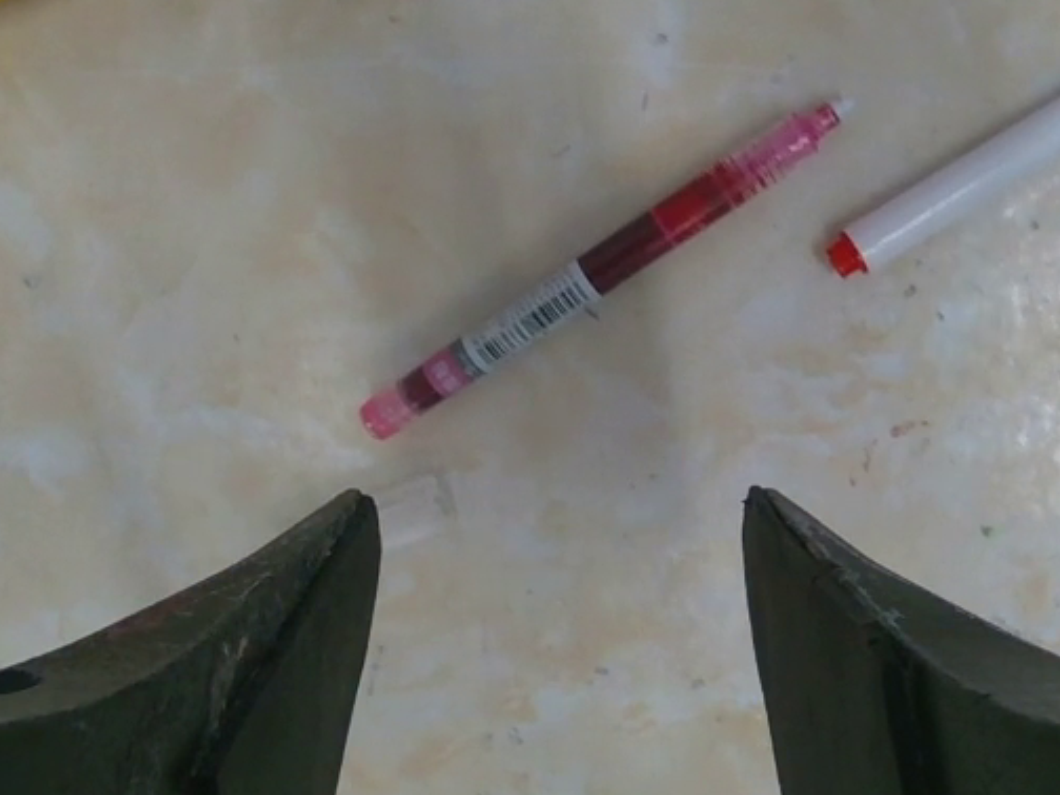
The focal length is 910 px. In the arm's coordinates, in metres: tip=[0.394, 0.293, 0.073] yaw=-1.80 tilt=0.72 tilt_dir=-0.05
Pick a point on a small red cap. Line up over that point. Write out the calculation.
Small red cap: at (848, 259)
Spot straight below the gripper: (602, 438)
Error right in the image ≈ 0.049 m
Error up in the image ≈ 0.040 m
Image right, in the arm's axes = (cos(yaw), sin(yaw)) = (cos(-1.80), sin(-1.80)) = (-0.227, -0.974)
Image up, in the arm's axes = (-sin(yaw), cos(yaw)) = (0.974, -0.227)
Move = error right · image right + error up · image up = 0.049 · (-0.227, -0.974) + 0.040 · (0.974, -0.227) = (0.028, -0.057) m
Target = tip + move = (0.394, 0.293) + (0.028, -0.057) = (0.422, 0.236) m
Length of the move = √(0.028² + (-0.057)²) = 0.064 m
Already lined up (within 0.02 m)? 0.064 ≥ 0.02, so no
